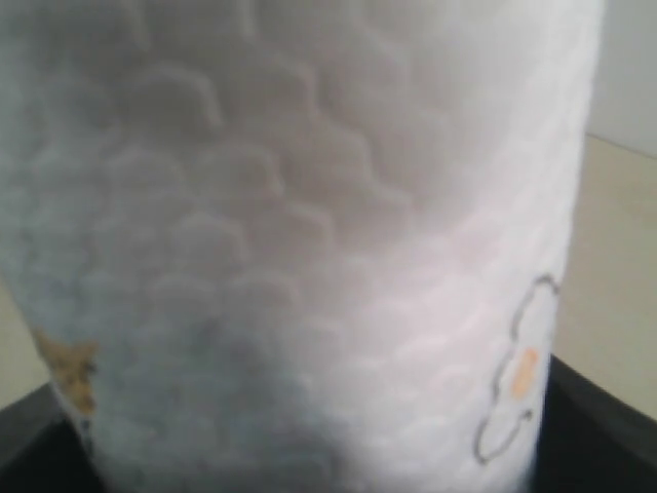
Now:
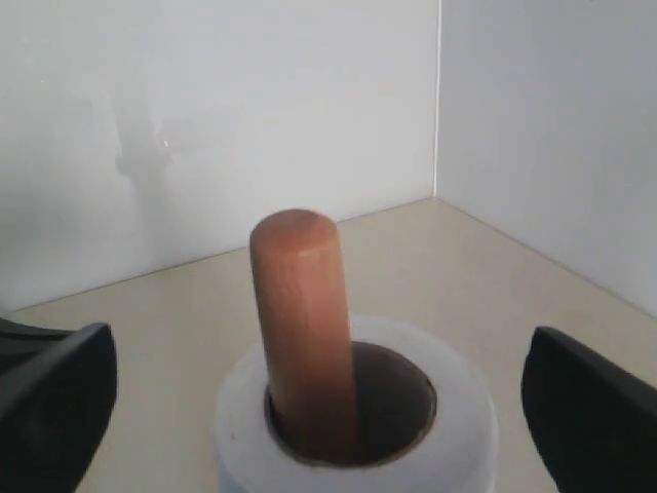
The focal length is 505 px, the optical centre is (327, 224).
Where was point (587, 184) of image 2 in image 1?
[637, 32]
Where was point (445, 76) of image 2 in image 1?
out of view
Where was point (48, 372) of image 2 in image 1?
on the gripper
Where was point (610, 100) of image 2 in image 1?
out of view
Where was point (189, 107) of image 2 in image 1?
out of view
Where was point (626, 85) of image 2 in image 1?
out of view
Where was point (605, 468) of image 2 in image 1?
on the gripper
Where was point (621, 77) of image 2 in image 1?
out of view
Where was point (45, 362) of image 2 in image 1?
on the gripper
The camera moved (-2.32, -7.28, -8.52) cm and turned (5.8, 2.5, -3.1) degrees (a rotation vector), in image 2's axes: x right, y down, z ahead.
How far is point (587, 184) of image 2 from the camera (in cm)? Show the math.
Same point in image 1: (637, 32)
Lens distortion: small
Corrected for the turn = (637, 32) rotated by (-5.8, -2.5, 3.1) degrees = (607, 108)
Parallax in y = 108 - 184 = -76 px
Pixels from centre = 108 - 224 = -116 px
Depth = (focal length * move down - pixels from centre * move ahead) / parallax = (505 * (-7.28) - (-116) * (-8.52)) / (-76) = (-3676.4 - 988.32) / (-76) = -4664.72 / (-76) = 61.4 cm
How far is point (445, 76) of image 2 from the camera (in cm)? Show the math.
Same point in image 1: out of view, so can't triangulate
Depth ~ 81.8 cm
